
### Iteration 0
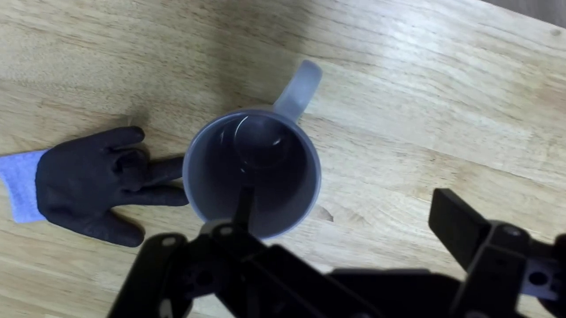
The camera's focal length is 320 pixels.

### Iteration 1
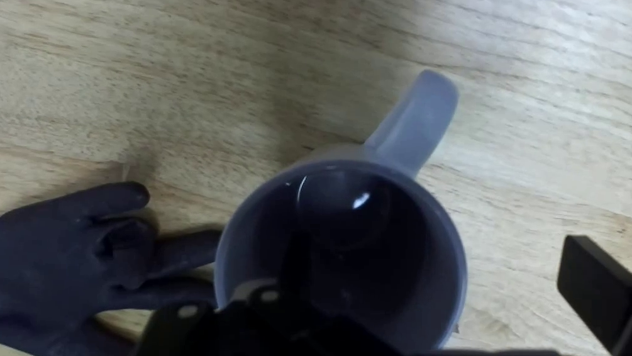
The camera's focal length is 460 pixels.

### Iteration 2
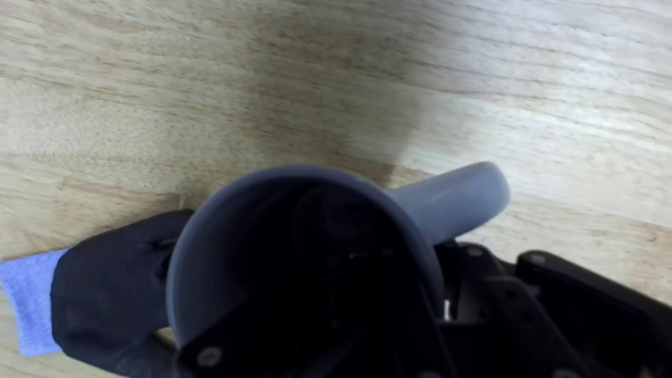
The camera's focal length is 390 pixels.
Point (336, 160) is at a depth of 24.8 cm.
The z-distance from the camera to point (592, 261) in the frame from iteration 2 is 24.5 cm.
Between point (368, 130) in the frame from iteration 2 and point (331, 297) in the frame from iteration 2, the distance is 14.8 cm.
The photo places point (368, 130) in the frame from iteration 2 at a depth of 24.4 cm.
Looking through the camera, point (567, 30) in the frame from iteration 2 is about 22.7 cm away.
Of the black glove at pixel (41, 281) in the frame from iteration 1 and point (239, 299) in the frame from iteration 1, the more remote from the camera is the black glove at pixel (41, 281) in the frame from iteration 1.
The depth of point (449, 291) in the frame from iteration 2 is 13.9 cm.
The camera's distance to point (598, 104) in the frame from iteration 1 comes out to 25.6 cm.
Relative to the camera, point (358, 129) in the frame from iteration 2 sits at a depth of 24.4 cm.
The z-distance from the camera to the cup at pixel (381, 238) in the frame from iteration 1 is 26.6 cm.
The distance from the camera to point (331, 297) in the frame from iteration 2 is 11.6 cm.
